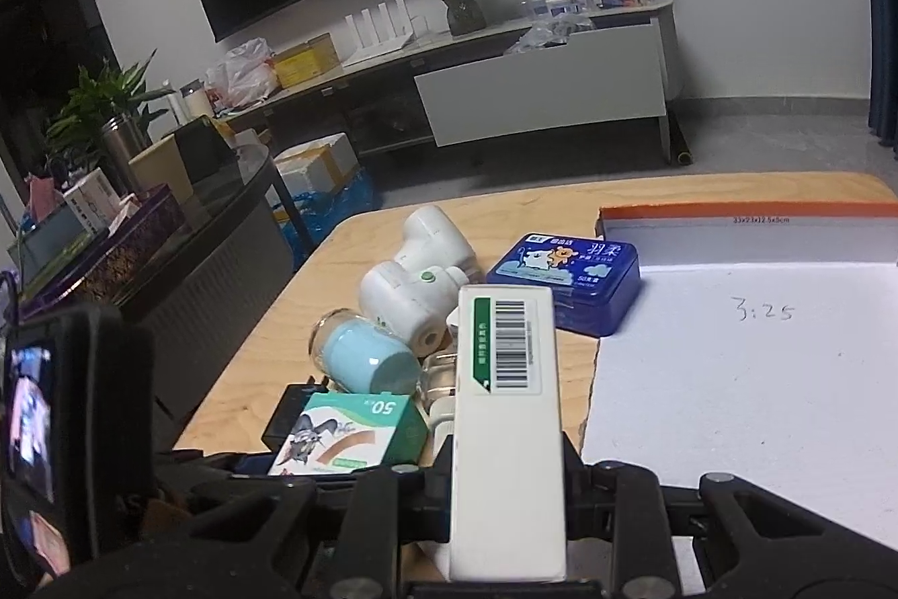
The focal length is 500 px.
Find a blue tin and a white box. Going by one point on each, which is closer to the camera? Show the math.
Blue tin: pixel (593, 277), depth ≈ 29.3 cm
White box: pixel (507, 429), depth ≈ 10.0 cm
Compare the depths: 10.0 < 29.3
Closer to the camera: white box
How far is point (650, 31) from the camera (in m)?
0.941
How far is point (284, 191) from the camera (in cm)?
78.1
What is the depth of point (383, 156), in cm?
165.1
